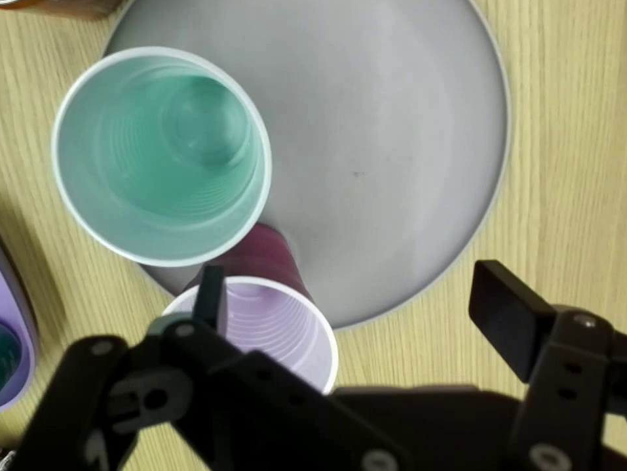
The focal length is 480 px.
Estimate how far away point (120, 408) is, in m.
0.099
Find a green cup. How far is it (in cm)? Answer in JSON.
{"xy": [160, 143], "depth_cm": 30.3}
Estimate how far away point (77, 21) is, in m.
0.293
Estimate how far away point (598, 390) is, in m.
0.083
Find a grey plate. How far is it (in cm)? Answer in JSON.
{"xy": [370, 75], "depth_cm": 29.8}
